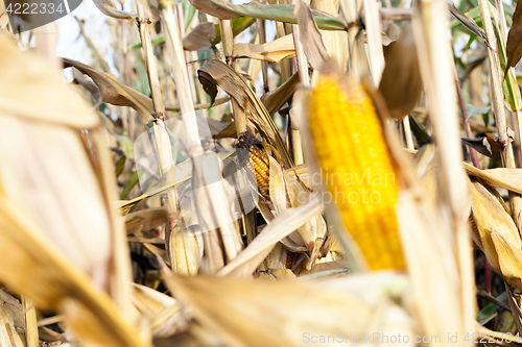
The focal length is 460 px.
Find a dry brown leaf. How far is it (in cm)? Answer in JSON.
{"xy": [243, 101], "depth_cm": 67.5}
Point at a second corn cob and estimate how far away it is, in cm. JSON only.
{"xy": [357, 168], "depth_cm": 38.2}
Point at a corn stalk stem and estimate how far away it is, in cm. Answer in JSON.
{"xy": [231, 63], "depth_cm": 75.7}
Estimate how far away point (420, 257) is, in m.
0.342
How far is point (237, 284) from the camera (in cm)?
33.0
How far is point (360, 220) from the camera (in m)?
0.386
